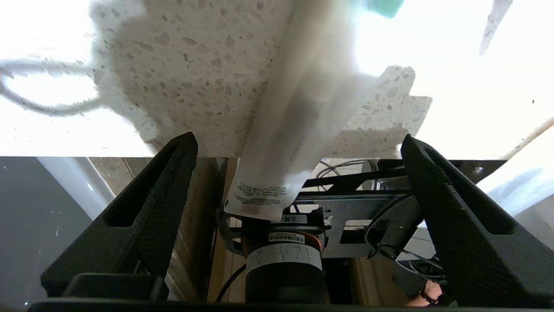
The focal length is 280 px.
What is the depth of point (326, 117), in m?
0.12
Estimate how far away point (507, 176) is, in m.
0.14
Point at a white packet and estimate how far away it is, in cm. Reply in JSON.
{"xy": [318, 87], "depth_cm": 10.7}
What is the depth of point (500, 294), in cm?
6.5
